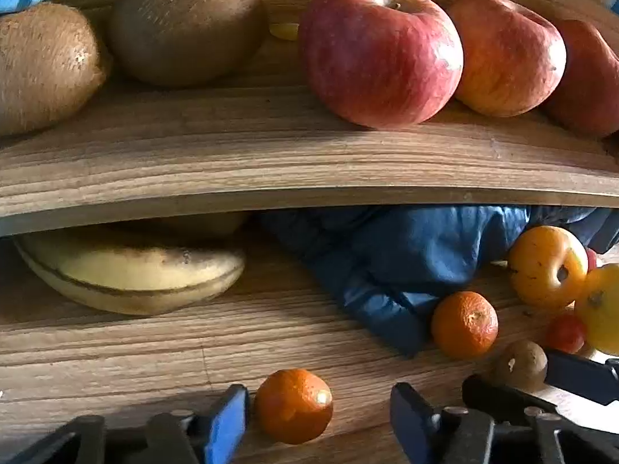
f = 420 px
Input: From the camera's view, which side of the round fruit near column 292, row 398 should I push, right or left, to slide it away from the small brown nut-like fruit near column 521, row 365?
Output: right
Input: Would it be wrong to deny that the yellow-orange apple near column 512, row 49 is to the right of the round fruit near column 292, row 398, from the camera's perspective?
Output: yes
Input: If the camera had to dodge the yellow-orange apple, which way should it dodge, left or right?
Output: left
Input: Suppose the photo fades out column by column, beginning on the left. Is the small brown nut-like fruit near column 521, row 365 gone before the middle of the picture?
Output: no
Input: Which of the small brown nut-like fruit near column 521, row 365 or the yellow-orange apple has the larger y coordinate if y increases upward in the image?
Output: the yellow-orange apple
